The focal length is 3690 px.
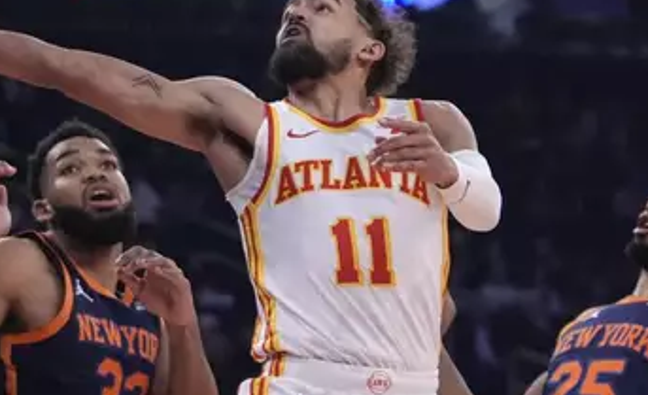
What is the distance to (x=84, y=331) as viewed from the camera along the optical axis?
10.2 m

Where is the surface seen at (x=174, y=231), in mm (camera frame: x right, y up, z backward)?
(-1193, -272, -29455)

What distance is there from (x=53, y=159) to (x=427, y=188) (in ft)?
5.14

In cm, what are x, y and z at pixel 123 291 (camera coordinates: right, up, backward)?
(-59, -28, -1079)

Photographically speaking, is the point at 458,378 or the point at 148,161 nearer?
the point at 458,378

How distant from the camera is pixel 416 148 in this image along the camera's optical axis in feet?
29.7

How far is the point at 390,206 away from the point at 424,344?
1.22 feet

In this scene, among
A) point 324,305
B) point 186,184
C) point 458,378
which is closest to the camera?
point 324,305

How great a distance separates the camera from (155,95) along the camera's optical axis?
31.8 feet

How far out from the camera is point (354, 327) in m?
9.41

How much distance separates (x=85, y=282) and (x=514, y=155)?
2259 cm

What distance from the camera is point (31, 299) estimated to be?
1011 centimetres

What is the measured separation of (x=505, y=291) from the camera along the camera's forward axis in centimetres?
3016

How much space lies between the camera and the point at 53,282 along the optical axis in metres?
10.3

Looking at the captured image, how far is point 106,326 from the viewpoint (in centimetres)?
1036

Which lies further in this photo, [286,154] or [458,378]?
[458,378]

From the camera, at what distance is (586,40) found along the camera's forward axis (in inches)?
1364

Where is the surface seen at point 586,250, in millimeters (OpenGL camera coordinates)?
(2273, -458, -31964)

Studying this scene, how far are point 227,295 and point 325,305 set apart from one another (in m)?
19.1

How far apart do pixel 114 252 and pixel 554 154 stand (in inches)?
892

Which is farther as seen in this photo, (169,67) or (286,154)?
(169,67)

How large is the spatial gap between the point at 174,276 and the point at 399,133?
770 mm

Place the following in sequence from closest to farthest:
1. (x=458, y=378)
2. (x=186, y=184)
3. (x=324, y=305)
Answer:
(x=324, y=305), (x=458, y=378), (x=186, y=184)
